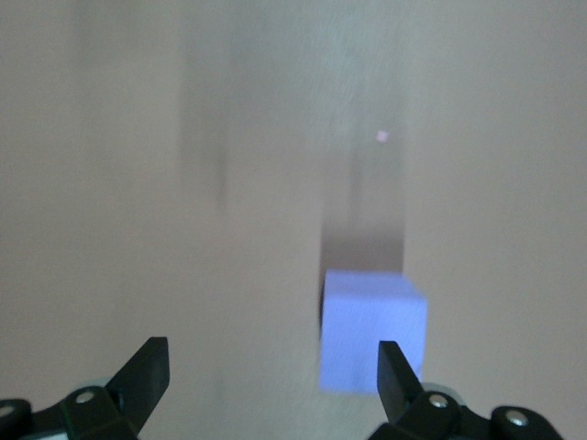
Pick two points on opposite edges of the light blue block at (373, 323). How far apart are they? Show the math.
Real span ≈ 8.0 cm
Edges: (371, 392), (376, 272)
Apparent span = sqrt((376 - 371)^2 + (392 - 272)^2) = 120 px
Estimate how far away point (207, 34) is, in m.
0.260
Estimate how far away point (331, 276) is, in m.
0.252
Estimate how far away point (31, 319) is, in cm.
28.9
